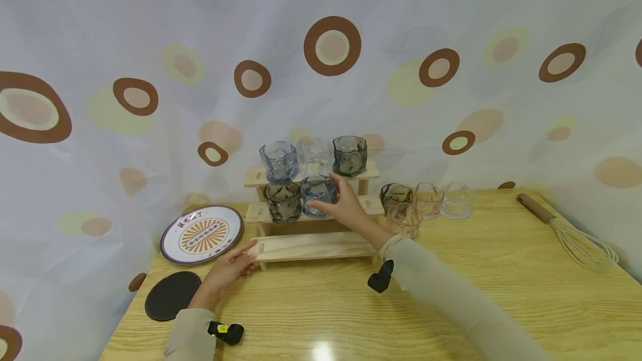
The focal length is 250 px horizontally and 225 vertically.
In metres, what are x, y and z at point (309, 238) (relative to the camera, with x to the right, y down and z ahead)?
(-0.014, 0.138, 0.549)

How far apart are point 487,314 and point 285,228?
0.412 meters

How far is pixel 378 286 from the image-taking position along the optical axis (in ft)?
1.344

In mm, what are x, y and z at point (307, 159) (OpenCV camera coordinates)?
(-17, -52, 533)

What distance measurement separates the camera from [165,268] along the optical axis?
0.566 metres

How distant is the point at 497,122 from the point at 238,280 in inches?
26.92

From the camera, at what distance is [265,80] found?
0.471 meters

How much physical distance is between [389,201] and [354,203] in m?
0.220

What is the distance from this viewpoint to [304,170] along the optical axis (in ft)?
1.786

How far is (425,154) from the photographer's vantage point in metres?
0.616

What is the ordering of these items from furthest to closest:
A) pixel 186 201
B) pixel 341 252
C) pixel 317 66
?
pixel 186 201
pixel 341 252
pixel 317 66

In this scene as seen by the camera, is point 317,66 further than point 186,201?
No

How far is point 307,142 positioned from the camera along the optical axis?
56.6 cm

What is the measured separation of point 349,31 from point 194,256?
0.603m

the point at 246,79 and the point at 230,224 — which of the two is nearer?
the point at 246,79

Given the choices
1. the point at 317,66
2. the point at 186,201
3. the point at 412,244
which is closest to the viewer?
the point at 412,244

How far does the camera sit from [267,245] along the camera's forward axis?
21.33 inches

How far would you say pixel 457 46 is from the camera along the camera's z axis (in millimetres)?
450

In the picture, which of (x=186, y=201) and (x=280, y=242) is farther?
(x=186, y=201)

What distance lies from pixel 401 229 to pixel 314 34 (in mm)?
462

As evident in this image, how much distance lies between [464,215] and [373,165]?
285 millimetres

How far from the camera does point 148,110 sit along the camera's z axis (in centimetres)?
46.0

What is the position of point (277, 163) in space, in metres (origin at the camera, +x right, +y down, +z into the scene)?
(-0.082, -0.043, 0.535)
